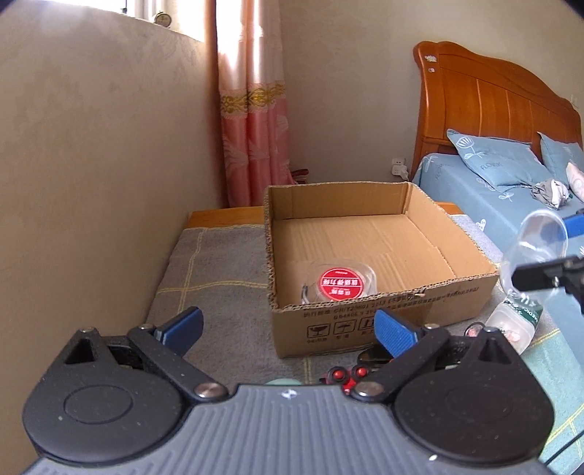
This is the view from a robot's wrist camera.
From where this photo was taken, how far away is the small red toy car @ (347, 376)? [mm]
Roughly 212 millimeters.
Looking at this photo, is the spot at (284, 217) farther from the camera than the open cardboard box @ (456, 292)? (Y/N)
Y.
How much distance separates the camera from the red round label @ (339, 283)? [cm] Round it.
Roughly 27 centimeters.
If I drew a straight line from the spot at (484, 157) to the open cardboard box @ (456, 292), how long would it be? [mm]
Roughly 1163 millimeters.
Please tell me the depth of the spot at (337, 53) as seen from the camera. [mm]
Roughly 1085 millimeters.
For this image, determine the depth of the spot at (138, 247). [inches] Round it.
Roughly 12 inches.
